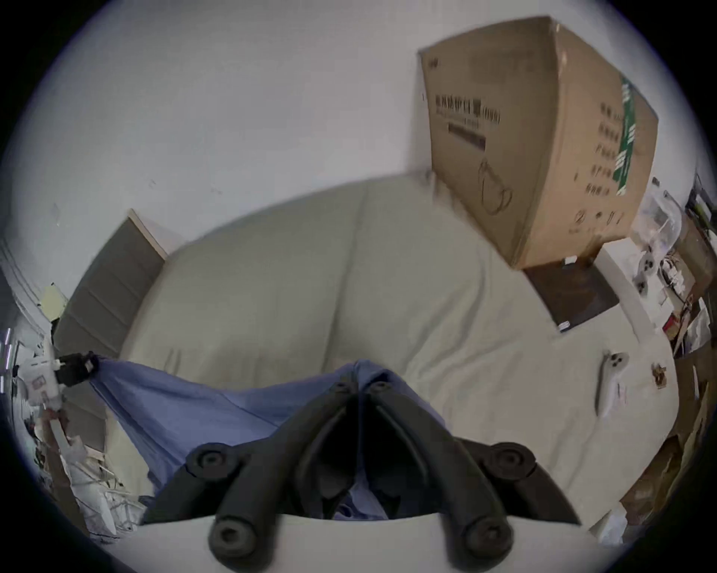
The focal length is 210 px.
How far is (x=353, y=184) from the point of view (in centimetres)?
78.8

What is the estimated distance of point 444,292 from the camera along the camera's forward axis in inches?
15.31

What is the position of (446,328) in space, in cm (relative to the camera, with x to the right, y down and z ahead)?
(15.1, 7.2, 34.3)

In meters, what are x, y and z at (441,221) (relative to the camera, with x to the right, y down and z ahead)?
(0.223, -0.175, 0.525)

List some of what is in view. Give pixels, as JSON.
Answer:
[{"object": "white handheld controller", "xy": [608, 384]}]

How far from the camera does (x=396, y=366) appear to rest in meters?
0.323

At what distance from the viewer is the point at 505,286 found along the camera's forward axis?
36.5cm

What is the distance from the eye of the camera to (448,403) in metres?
0.267

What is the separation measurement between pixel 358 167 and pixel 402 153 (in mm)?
187

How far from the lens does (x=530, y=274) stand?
1.201ft

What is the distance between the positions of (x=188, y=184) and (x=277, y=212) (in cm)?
48.9

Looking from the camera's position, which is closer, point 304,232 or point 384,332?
point 384,332

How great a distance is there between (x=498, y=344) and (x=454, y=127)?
1.896ft

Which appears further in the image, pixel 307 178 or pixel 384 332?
pixel 307 178

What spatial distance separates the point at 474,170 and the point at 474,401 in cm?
52.6

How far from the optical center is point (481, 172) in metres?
0.416

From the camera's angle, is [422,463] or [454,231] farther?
[454,231]

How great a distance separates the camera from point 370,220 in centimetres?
58.9
